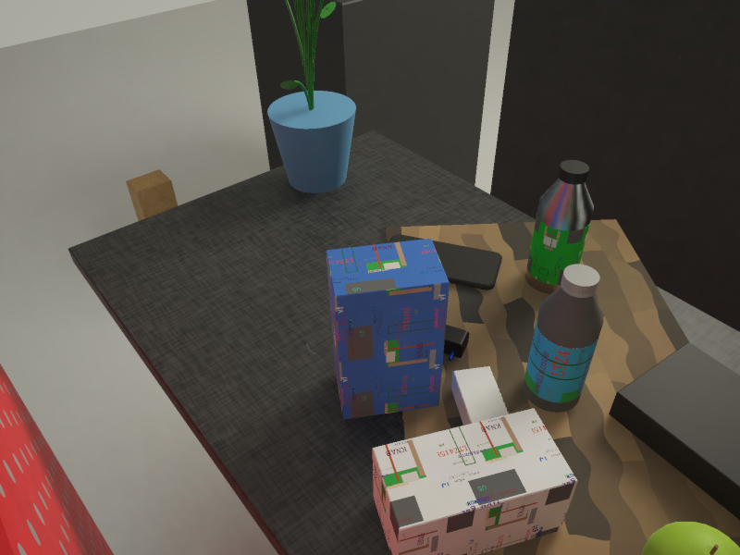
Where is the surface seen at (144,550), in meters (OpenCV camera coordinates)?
(-0.523, 0.635, 1.431)

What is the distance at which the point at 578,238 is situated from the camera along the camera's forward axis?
686 millimetres

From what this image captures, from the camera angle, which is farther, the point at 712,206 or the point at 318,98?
the point at 712,206

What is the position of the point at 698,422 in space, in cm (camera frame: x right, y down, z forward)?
(29.4, 12.9, 55.0)

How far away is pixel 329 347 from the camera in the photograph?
0.68m

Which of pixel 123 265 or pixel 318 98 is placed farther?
pixel 318 98

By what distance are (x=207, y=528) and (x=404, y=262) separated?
3.929 ft

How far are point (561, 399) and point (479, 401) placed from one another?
0.08 meters

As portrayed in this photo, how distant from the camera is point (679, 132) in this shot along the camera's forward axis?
1.01m

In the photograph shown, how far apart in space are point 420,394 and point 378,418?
49 millimetres

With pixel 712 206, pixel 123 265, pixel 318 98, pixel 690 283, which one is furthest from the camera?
pixel 690 283

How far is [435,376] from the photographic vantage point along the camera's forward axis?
1.906 ft

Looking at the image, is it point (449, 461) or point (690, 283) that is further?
point (690, 283)

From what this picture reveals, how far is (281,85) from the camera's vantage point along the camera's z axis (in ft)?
2.69

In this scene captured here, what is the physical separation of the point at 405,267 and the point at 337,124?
388mm

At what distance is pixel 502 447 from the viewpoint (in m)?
0.49

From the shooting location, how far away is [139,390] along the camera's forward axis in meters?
1.80

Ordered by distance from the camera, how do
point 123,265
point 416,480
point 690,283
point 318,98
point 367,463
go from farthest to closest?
point 690,283 → point 318,98 → point 123,265 → point 367,463 → point 416,480

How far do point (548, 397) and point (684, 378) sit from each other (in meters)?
0.13

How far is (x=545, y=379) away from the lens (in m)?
0.58

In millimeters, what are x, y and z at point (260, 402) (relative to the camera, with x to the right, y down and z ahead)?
(-111, 127, 622)

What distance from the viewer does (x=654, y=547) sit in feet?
1.47

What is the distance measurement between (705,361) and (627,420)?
0.10 m
